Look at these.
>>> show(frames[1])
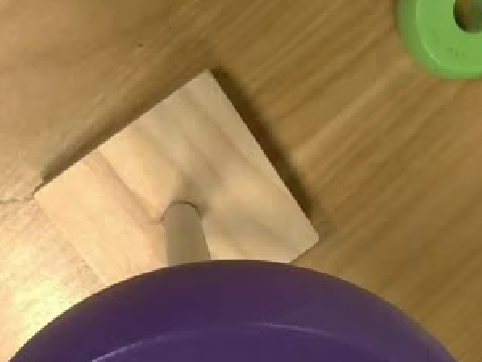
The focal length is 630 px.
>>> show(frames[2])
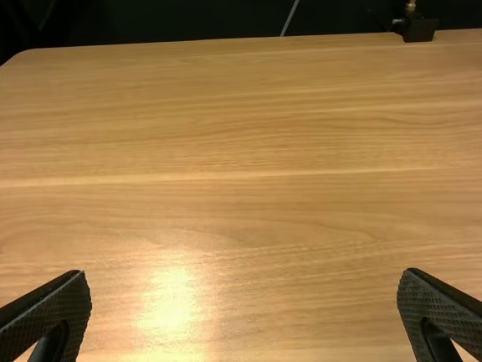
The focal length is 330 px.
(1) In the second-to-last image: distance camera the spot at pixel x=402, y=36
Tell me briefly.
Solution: Its depth is about 267 millimeters.
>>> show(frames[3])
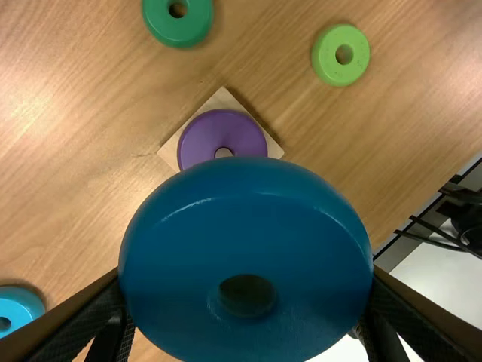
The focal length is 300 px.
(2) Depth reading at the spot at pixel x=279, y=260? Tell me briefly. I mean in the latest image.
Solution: 67 millimeters from the camera.
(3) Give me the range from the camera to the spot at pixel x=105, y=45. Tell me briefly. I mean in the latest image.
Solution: About 250 millimeters.
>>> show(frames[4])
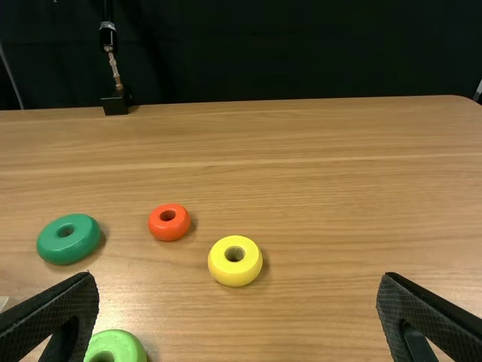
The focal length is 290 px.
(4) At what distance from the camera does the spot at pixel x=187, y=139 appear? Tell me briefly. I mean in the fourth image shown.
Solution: It's roughly 477 millimeters from the lens.
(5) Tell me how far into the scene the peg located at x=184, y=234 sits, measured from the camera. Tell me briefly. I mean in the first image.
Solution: Approximately 211 millimeters.
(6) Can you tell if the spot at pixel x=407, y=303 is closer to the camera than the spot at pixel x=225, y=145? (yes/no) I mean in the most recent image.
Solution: Yes
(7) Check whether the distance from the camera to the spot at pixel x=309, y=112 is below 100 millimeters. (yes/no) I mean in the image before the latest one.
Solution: No
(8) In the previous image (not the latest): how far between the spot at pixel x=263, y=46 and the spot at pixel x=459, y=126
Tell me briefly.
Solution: They're about 231 millimeters apart.
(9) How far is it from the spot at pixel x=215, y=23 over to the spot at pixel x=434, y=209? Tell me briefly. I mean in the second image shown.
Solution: Around 501 millimeters, point to point.
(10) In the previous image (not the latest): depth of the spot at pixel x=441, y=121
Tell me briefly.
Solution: Depth: 311 millimeters.
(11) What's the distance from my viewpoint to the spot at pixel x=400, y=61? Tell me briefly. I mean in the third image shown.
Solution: Roughly 290 millimeters.
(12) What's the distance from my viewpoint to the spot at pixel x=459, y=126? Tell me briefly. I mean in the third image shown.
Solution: 316 millimeters.
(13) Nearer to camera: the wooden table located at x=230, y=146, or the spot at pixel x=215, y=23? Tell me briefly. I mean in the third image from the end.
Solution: That's the wooden table located at x=230, y=146.
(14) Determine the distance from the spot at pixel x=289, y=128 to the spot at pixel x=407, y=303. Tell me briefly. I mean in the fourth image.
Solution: It's about 440 millimeters.
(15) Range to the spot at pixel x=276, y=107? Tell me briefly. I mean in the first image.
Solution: I'd estimate 269 millimeters.
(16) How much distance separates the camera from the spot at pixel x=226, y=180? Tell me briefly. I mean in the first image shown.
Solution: Roughly 257 millimeters from the viewpoint.
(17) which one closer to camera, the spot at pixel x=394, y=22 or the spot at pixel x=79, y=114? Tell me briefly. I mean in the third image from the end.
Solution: The spot at pixel x=79, y=114 is nearer.
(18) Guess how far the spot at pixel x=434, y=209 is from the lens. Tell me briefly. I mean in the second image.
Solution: Around 271 millimeters.
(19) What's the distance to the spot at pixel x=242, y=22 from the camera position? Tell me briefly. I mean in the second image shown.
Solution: Roughly 598 millimeters from the viewpoint.
